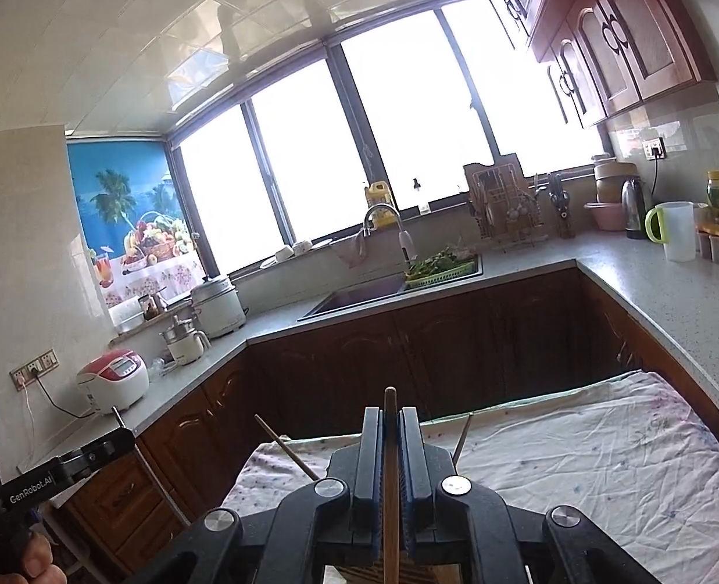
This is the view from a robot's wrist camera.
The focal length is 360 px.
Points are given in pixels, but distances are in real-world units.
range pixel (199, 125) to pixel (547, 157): 7.4 ft.
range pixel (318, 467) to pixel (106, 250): 6.0 ft.
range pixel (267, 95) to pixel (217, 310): 4.6 ft.
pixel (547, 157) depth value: 5.4 ft.
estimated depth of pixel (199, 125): 7.1 ft.
